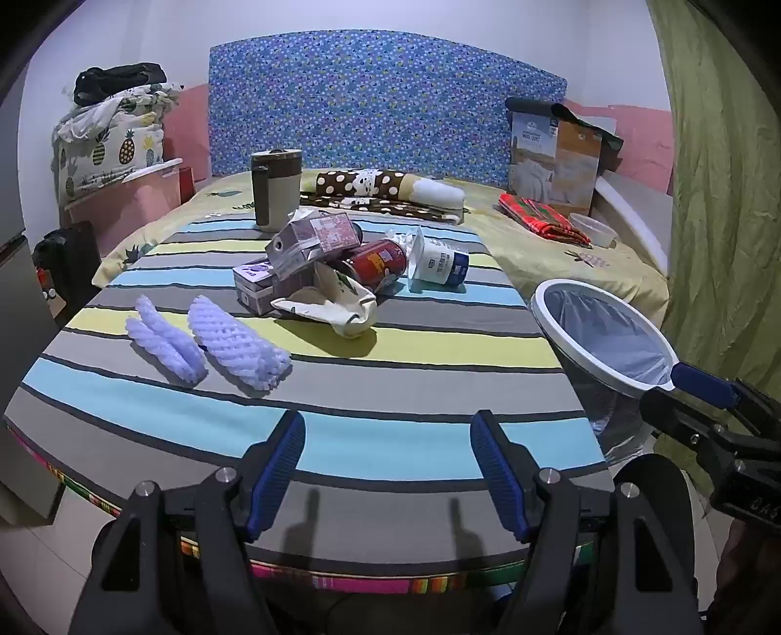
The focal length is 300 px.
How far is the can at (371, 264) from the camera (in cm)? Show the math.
Actual size ≈ 4.6 cm
Edges: (361, 246), (384, 286)
Size in the image = √((384 − 361)² + (286 − 246)²) = 46 px
Depth = focal length × actual size ÷ size in the image = 300 × 4.6 ÷ 46 = 30.0 cm
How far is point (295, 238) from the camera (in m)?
0.224
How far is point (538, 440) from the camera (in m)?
0.185
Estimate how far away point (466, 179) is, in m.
1.430
